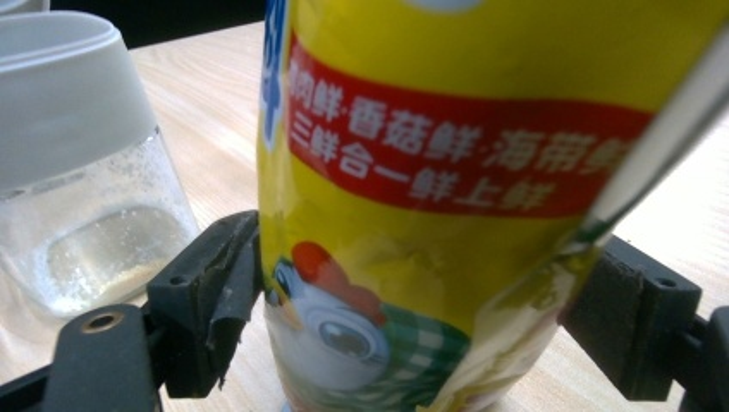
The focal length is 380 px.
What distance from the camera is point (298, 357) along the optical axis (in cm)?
6.3

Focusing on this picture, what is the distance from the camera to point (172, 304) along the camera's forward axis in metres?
0.063

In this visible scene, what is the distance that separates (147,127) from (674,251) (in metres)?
0.252

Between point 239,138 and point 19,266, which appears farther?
point 239,138

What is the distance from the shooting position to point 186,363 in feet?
0.217

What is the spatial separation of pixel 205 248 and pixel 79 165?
3.51 inches

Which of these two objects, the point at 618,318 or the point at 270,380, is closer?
the point at 618,318

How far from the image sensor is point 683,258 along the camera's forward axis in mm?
183

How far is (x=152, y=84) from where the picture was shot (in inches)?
14.93

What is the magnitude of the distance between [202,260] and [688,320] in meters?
0.088

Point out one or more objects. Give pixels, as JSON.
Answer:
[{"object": "pouch", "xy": [446, 170]}]

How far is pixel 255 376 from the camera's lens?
141mm

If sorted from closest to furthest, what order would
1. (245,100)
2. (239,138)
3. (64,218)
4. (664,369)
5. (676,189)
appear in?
(664,369) → (64,218) → (676,189) → (239,138) → (245,100)

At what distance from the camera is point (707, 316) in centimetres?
15.5

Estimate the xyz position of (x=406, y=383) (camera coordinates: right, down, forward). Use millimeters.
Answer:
(7, 27, 57)

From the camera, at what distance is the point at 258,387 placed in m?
0.138

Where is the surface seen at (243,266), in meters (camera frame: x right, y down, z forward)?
(-0.026, 0.013, 0.079)

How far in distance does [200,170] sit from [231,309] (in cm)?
20.6
